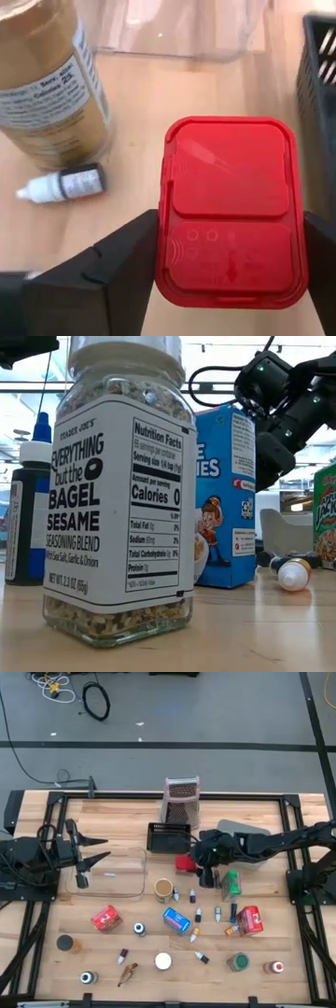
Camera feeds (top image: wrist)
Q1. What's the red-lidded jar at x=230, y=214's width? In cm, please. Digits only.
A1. 4.6

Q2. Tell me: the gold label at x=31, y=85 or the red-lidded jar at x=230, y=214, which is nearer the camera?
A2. red-lidded jar

